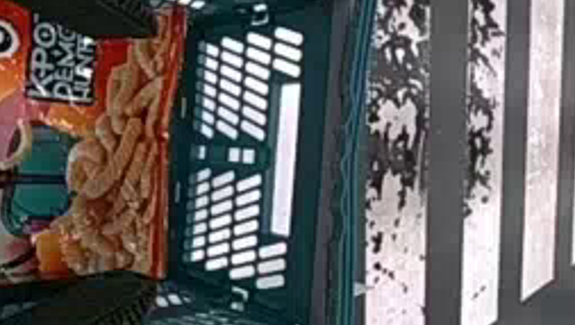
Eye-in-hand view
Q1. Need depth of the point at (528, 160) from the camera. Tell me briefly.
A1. The point at (528, 160) has a depth from the camera of 2.72 metres.

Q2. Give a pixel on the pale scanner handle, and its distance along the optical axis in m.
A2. I can't spot any pale scanner handle.

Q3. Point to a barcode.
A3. I can't spot any barcode.

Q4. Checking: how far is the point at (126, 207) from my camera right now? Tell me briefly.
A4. The depth of the point at (126, 207) is 0.29 metres.

